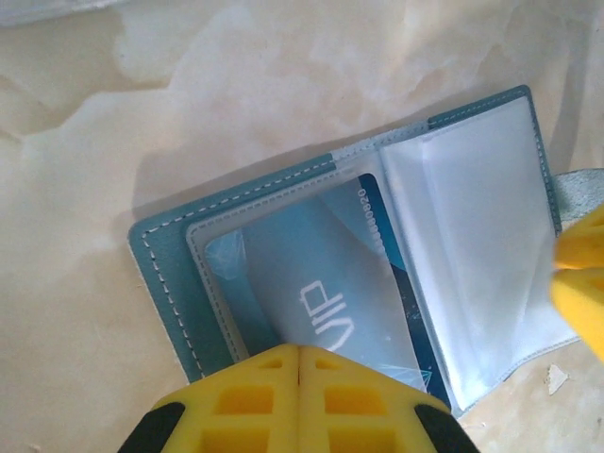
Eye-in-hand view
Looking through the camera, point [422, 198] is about 5 inches away.
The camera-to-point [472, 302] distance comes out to 5 inches.
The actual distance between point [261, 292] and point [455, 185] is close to 3 inches.
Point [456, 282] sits 5 inches from the camera.
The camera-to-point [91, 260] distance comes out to 3 inches.
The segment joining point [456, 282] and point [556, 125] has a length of 4 inches.
